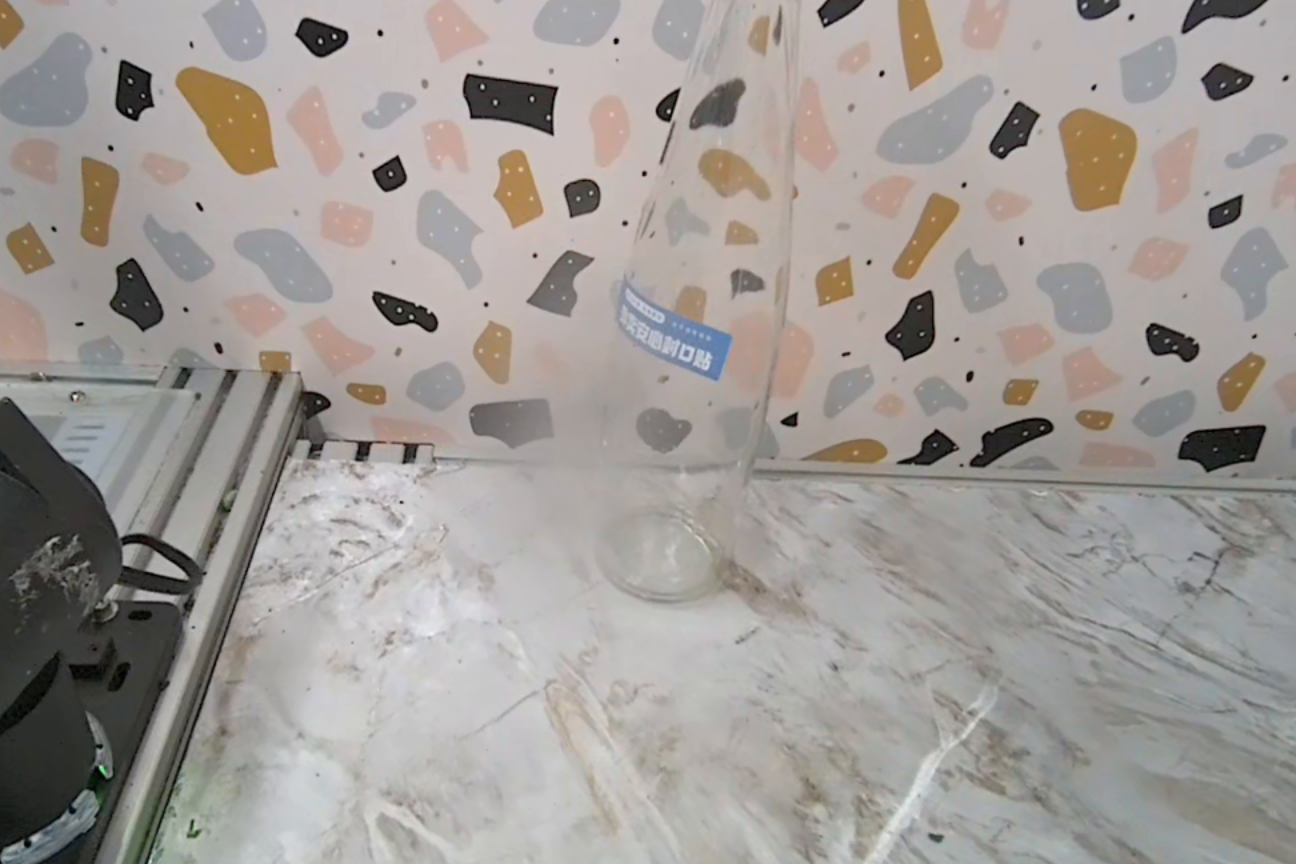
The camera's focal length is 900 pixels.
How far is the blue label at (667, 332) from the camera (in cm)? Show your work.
True size ~ 4.9 cm
Edge pixels: (619, 308), (724, 360)
Size in the image = sqrt((724 - 619)**2 + (360 - 308)**2) = 117 px
Depth = focal length * true size / size in the image = 900 * 4.9 / 117 = 37.7 cm
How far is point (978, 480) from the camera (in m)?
0.547
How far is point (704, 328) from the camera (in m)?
0.359
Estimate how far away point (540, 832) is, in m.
0.353
